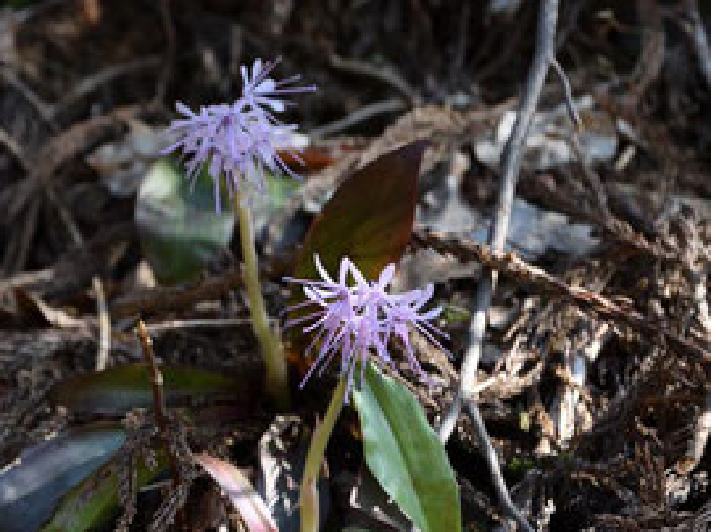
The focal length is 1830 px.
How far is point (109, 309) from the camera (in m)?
0.711
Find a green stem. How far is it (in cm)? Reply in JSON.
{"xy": [314, 501], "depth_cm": 54.5}
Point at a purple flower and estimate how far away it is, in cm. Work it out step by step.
Pixel: (362, 319)
Edges: (290, 319), (443, 335)
Span in the image = sqrt((443 - 290)**2 + (335 - 319)**2) = 154 px
Actual span ~ 4.1 cm
Depth = focal length * actual span / span in the image = 1830 * 4.1 / 154 = 48.7 cm
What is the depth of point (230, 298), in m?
0.704
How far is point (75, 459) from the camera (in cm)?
61.0
